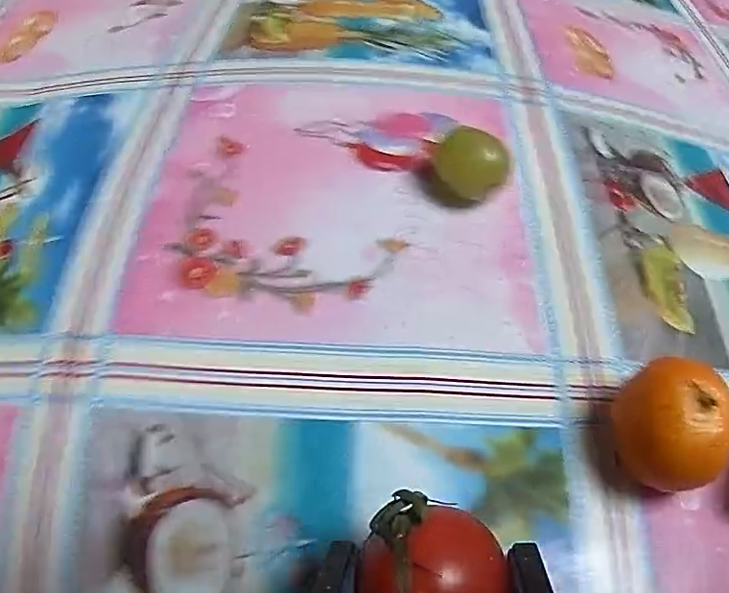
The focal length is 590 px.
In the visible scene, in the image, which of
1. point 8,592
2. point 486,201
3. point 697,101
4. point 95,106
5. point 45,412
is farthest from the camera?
point 697,101

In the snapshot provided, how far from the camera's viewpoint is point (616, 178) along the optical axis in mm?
216

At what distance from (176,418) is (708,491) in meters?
0.150

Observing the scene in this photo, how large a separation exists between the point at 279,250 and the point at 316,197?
0.085 ft

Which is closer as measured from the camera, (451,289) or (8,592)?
(8,592)

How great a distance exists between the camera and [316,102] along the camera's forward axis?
229mm

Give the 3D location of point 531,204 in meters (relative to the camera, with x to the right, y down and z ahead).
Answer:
(0.058, -0.034, 0.202)

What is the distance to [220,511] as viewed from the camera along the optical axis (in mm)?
133

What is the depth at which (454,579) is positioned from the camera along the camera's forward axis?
3.70 inches

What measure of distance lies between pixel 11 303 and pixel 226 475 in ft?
0.313

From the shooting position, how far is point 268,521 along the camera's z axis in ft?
0.436

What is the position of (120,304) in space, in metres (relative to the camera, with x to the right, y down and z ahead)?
(-0.073, 0.000, 0.167)

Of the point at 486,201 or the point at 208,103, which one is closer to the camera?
the point at 486,201

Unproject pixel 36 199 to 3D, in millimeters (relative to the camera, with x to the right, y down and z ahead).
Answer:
(-121, -41, 194)

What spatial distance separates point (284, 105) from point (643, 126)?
15.7cm

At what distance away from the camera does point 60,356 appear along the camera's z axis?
156 mm

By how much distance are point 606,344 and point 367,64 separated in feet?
0.520

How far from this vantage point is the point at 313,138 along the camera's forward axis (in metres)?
0.215

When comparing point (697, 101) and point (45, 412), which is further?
point (697, 101)

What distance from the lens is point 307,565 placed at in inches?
5.00

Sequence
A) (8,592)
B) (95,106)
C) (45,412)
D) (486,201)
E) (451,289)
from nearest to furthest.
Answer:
(8,592), (45,412), (451,289), (486,201), (95,106)

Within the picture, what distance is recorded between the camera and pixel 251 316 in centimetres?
16.7

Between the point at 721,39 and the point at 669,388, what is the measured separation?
32.8 centimetres
